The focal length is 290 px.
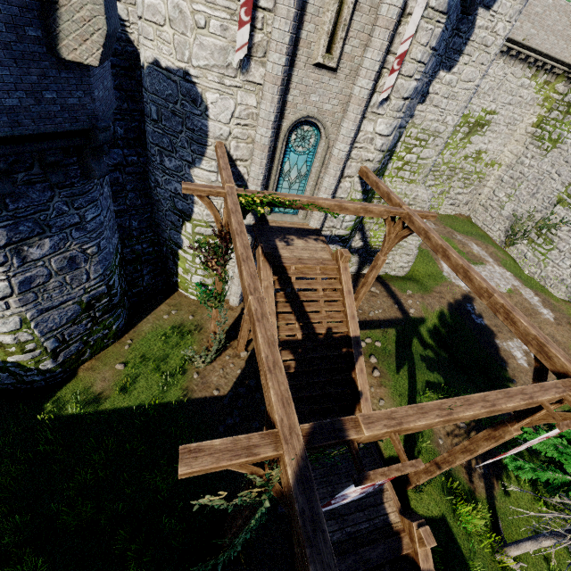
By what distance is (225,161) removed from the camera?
337 inches

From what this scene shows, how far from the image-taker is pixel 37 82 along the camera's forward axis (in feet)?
17.9

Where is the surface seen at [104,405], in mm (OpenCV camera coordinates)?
(-6407, 4256, 10125)

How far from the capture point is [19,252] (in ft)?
23.3

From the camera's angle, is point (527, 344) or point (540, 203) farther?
point (540, 203)

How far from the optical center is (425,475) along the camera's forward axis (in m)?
8.48

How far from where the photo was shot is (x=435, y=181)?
87.9ft

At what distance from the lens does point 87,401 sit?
10.1 m

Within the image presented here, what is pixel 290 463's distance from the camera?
300 centimetres

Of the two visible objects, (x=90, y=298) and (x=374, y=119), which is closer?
(x=90, y=298)

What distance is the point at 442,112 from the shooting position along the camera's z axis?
14430 millimetres

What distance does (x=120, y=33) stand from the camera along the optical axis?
9.75 metres

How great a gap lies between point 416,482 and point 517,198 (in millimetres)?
28571

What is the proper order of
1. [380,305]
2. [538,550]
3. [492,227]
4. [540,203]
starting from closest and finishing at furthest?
[538,550], [380,305], [540,203], [492,227]

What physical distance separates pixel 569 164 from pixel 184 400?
1278 inches

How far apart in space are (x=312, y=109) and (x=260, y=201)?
450 cm

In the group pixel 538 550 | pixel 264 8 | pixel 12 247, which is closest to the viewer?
pixel 12 247

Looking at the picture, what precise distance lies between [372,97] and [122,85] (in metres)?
8.99

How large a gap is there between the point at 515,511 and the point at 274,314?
1116 cm

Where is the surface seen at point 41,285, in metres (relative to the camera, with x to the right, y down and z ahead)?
(-6.85, -0.01, 8.02)

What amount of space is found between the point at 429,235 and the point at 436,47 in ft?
23.2

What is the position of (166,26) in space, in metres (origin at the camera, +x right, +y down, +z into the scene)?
(-3.46, -7.52, 8.29)

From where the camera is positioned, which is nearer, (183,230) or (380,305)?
(183,230)
